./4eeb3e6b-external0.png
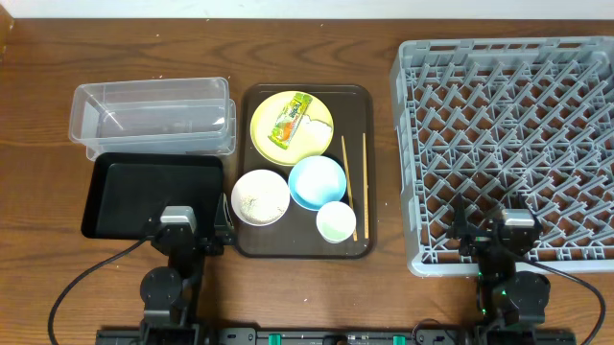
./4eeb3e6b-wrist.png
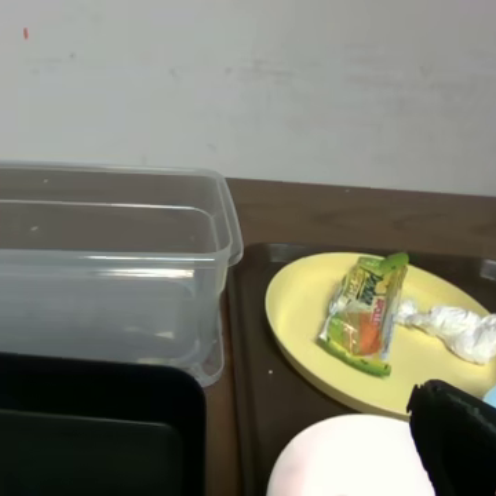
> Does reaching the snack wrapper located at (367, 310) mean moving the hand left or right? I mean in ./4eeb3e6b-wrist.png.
Horizontally, the snack wrapper located at (367, 310) is offset from the gripper to the right.
